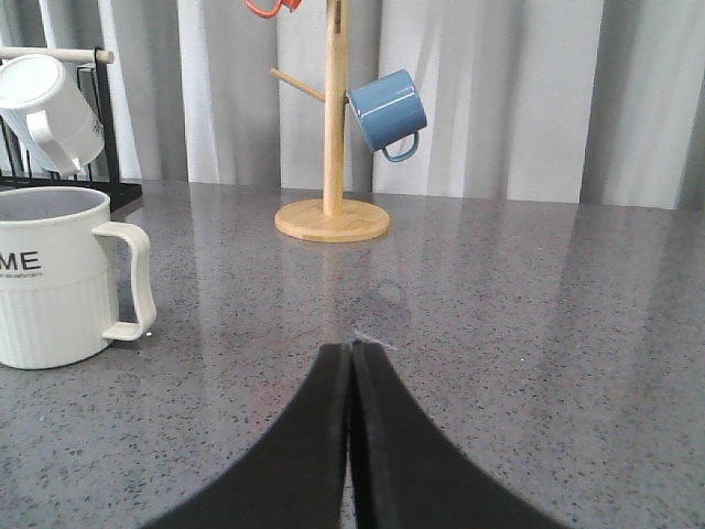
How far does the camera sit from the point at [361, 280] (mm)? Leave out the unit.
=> 486
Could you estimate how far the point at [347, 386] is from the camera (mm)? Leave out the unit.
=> 102
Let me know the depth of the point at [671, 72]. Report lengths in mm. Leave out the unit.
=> 666
